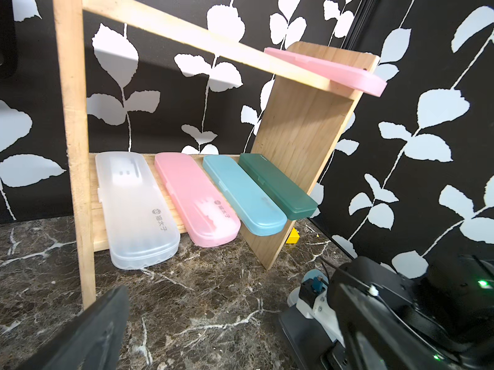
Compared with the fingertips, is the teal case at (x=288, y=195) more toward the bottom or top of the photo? top
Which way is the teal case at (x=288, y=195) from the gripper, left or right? right
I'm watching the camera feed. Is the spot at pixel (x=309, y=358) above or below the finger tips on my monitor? below
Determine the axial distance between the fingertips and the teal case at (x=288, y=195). roughly 272 millimetres
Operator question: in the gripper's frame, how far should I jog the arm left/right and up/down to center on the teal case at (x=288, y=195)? right by 100 millimetres; down by 113 millimetres
